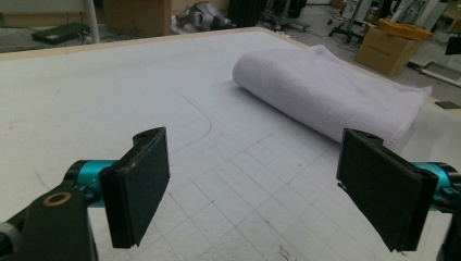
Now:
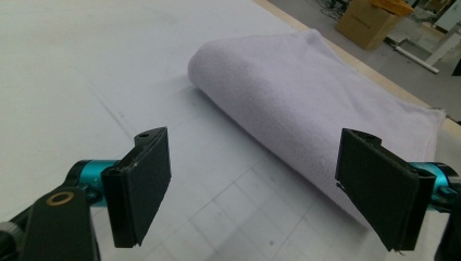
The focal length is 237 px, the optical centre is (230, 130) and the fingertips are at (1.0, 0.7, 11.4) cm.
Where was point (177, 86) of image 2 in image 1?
[225, 86]
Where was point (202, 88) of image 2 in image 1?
[243, 84]
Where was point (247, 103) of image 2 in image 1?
[274, 86]
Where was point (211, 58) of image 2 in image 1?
[247, 62]
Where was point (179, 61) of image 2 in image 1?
[225, 73]
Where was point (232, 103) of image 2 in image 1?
[264, 88]
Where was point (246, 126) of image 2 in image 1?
[275, 103]
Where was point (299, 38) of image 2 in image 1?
[309, 51]
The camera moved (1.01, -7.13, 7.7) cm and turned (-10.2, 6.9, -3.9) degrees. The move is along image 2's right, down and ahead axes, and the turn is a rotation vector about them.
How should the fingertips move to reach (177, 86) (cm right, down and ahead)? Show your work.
Same point in image 1: (225, 86)
Lens distortion: small
Corrected for the turn = (225, 86) rotated by (10.2, -6.9, 3.9) degrees = (200, 38)
Parallax in y = 38 − 86 = -48 px
Pixels from centre = 38 − 130 = -92 px
Depth = (focal length × move down − pixels from centre × move ahead) ÷ parallax = (237 × (-7.13) − (-92) × 7.7) ÷ (-48) = (-1689.81 − (-708.4)) ÷ (-48) = -981.41 ÷ (-48) = 20.4 cm
Right of the camera = (x − centre x) × depth ÷ focal length = (177 − 230) × 20.4 ÷ 237 = -4.6 cm
Down from the camera = (y − centre y) × depth ÷ focal length = (86 − 130) × 20.4 ÷ 237 = -3.8 cm
Offset = (right, down, depth) − fingertips = (-4.6, -3.8, 20.4) − (1.0, 0.7, 11.4) = (-5.6, -4.5, 9.0) cm
Would the fingertips close on that exact spot? no
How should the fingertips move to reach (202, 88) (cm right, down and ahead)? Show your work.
Same point in image 1: (243, 84)
Lens distortion: small
Corrected for the turn = (243, 84) rotated by (10.2, -6.9, 3.9) degrees = (219, 38)
Parallax in y = 38 − 88 = -50 px
Pixels from centre = 38 − 130 = -92 px
Depth = (focal length × move down − pixels from centre × move ahead) ÷ parallax = (237 × (-7.13) − (-92) × 7.7) ÷ (-50) = (-1689.81 − (-708.4)) ÷ (-50) = -981.41 ÷ (-50) = 19.6 cm
Right of the camera = (x − centre x) × depth ÷ focal length = (202 − 230) × 19.6 ÷ 237 = -2.3 cm
Down from the camera = (y − centre y) × depth ÷ focal length = (88 − 130) × 19.6 ÷ 237 = -3.5 cm
Offset = (right, down, depth) − fingertips = (-2.3, -3.5, 19.6) − (1.0, 0.7, 11.4) = (-3.3, -4.2, 8.2) cm
Would the fingertips close on that exact spot? no
